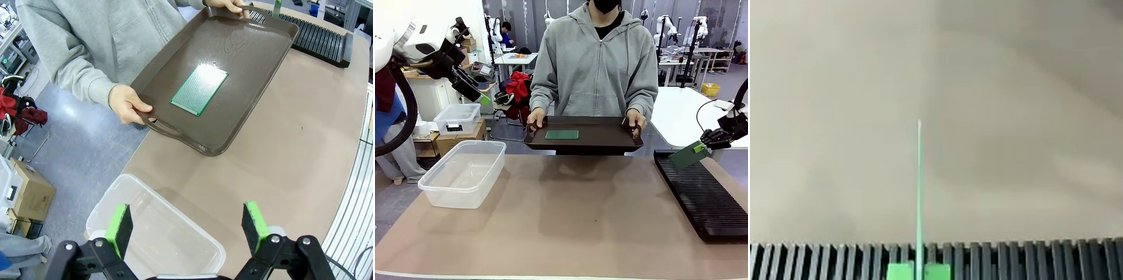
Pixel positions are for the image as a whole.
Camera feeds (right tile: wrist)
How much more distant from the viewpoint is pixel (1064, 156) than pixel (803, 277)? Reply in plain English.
Around 0.062 meters, I think.
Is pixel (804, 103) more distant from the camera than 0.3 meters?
Yes.
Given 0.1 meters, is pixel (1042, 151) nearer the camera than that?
No.
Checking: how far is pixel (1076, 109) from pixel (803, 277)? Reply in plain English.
Looks like 0.228 meters.
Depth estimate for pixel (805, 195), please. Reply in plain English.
About 0.353 meters.
